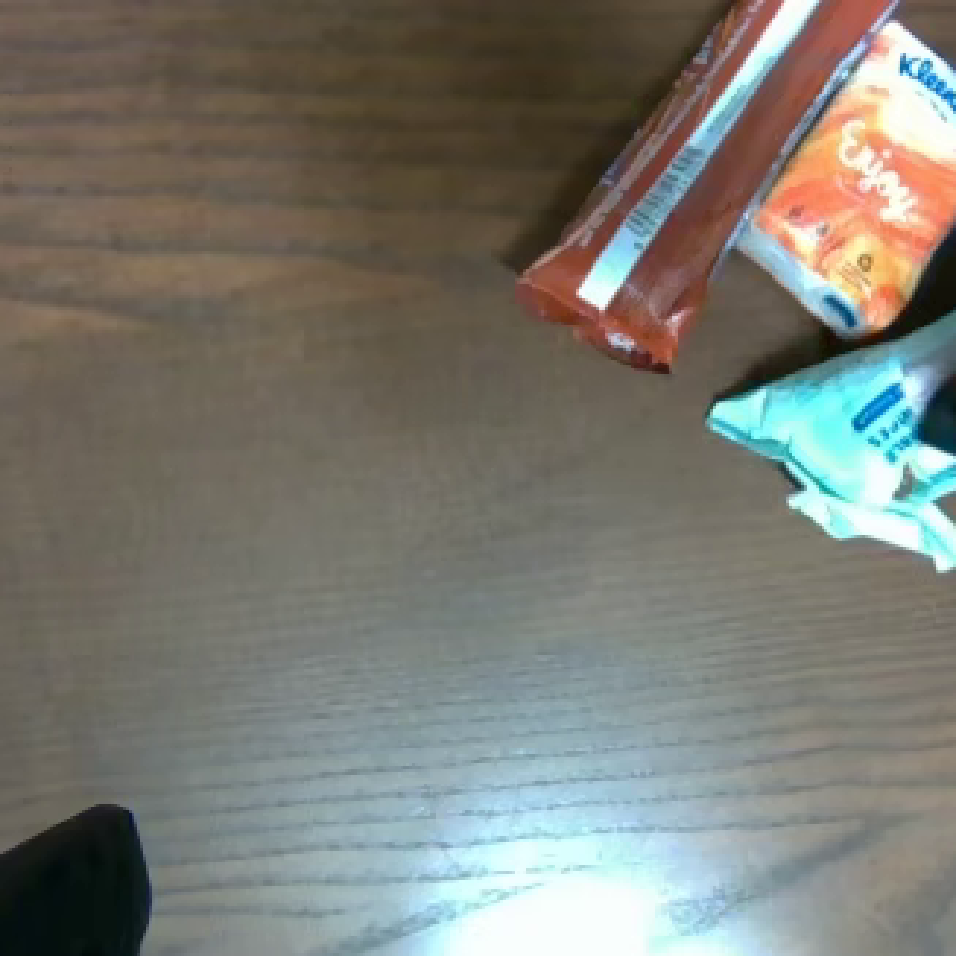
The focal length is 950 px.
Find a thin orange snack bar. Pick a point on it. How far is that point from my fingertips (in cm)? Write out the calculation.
Where the fingertips would meet: pixel (582, 865), depth: about 9.5 cm
Thin orange snack bar: pixel (907, 150), depth: about 26.3 cm
Ahead = object depth - fingertip depth = 26.3 - 9.5 = 16.8 cm
Right of the fingertips: about 8.9 cm
Down from the fingertips: about -13.9 cm
Straight-line distance = sqrt(ahead^2 + right^2 + down^2) = sqrt(16.8^2 + 8.9^2 + (-13.9)^2) = 23.6 cm
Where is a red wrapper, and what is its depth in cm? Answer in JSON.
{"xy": [621, 279], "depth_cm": 26.0}
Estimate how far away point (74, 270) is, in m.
0.27
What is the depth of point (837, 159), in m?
0.26
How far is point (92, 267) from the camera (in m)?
0.27
